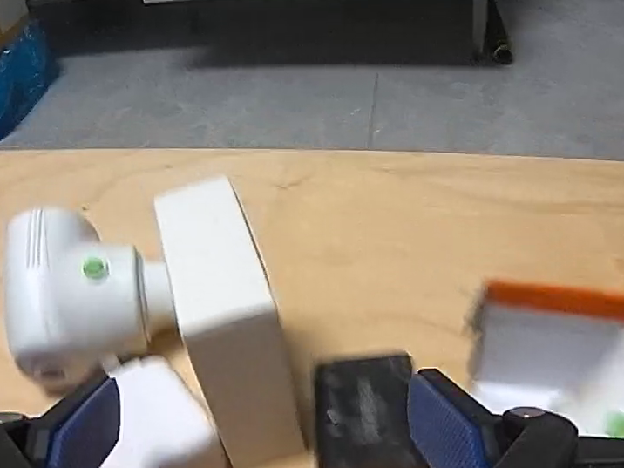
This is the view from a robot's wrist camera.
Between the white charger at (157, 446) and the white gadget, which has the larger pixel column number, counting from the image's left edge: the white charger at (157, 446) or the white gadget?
The white charger.

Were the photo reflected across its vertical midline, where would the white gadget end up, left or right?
Right.

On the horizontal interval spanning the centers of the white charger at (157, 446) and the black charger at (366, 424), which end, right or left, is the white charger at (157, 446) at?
Left.

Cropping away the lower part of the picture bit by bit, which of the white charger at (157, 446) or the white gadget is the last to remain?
The white gadget.

